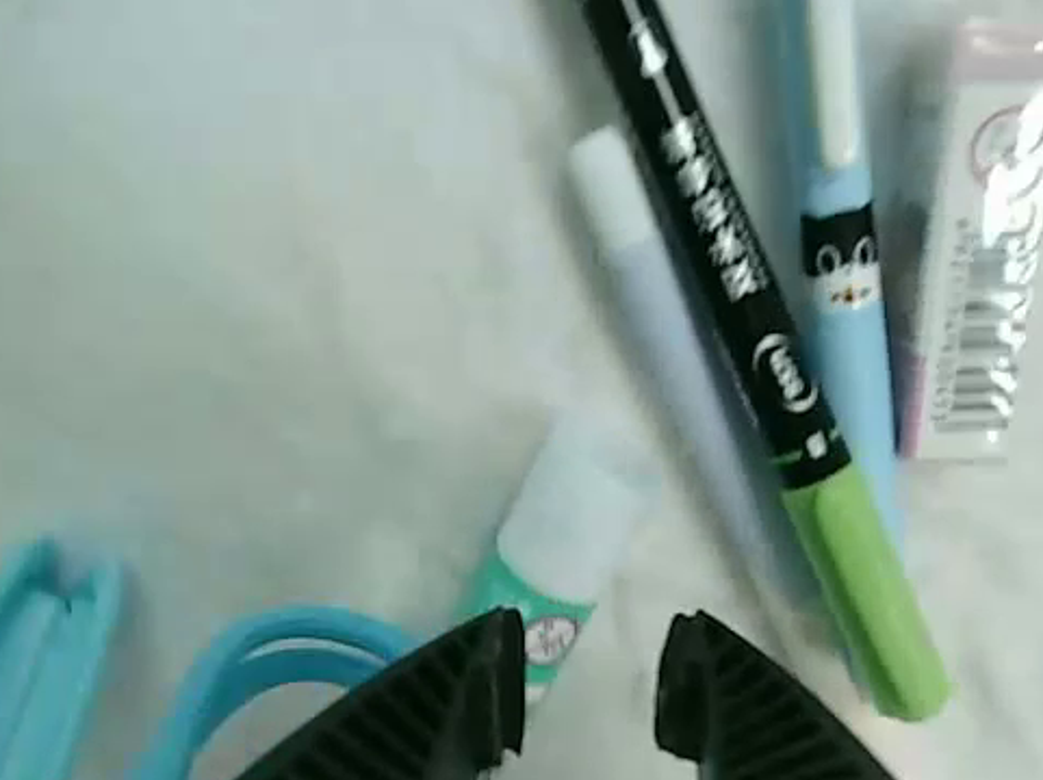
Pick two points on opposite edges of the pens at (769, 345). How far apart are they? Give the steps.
Actual size ≈ 1.2 cm
Endpoints: (729, 363), (796, 334)
Size in pixels = sqrt((796 - 729)^2 + (363 - 334)^2) = 73 px
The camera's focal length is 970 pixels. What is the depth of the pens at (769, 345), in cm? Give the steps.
Distance = focal length * actual size / size in pixels = 970 * 1.2 / 73 = 15.9 cm
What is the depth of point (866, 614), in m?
0.159
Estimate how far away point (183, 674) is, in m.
0.204
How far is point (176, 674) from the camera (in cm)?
20.4
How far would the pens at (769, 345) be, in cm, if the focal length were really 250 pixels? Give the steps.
Distance = focal length * actual size / size in pixels = 250 * 1.2 / 73 = 4.1 cm
